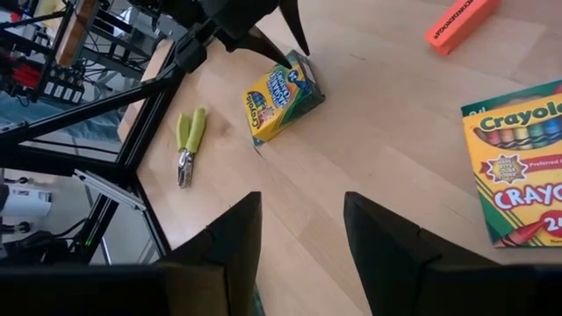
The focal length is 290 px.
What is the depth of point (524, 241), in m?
0.182
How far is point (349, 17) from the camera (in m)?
0.344
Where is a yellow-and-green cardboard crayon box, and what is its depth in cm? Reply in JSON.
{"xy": [284, 96], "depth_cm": 34.8}
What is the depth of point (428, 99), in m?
0.265
